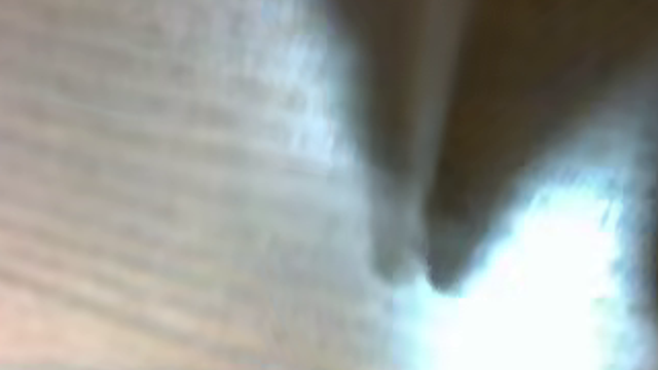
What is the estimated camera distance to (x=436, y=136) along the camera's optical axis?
8.4cm

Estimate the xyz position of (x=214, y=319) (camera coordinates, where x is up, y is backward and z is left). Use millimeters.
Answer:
(-24, -119, 20)

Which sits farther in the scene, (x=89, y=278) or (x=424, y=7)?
(x=89, y=278)

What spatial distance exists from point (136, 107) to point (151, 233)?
0.078 feet

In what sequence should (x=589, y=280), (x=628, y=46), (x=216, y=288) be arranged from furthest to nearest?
1. (x=216, y=288)
2. (x=589, y=280)
3. (x=628, y=46)

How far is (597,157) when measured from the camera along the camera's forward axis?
7.9cm

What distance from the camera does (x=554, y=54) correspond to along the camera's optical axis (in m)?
0.073

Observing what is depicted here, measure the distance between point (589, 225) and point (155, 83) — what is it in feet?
0.197

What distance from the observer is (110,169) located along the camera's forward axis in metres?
0.102

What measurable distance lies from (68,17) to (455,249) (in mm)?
59

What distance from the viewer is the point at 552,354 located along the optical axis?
0.337ft

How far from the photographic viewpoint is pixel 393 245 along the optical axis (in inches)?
3.85

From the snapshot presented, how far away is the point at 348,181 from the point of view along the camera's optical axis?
3.64 inches

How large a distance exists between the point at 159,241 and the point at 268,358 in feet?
0.101

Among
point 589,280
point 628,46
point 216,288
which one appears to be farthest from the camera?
point 216,288

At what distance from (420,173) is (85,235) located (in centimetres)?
5.8

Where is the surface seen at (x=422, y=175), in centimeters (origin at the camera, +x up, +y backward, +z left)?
(0.1, -8.9, -1.3)

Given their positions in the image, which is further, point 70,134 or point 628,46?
point 70,134

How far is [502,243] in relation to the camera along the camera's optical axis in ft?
0.301

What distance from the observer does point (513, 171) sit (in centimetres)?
8.4

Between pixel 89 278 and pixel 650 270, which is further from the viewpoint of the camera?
pixel 89 278

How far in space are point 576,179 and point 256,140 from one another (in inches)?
1.67

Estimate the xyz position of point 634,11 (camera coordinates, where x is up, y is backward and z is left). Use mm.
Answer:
(18, -67, -32)
